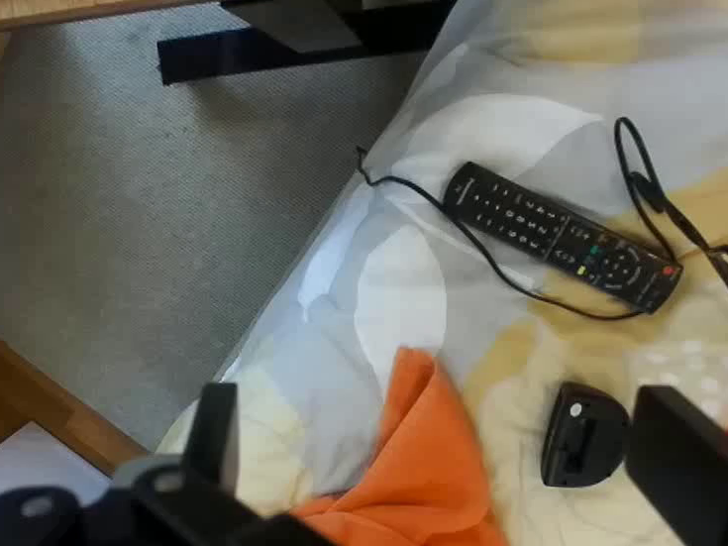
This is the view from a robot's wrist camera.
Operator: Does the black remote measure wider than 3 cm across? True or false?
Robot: True
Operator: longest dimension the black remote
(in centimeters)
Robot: Around 21.3 cm
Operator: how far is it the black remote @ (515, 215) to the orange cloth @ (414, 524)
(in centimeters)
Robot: Around 30.9 cm
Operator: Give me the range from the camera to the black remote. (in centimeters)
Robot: Around 63.6 cm
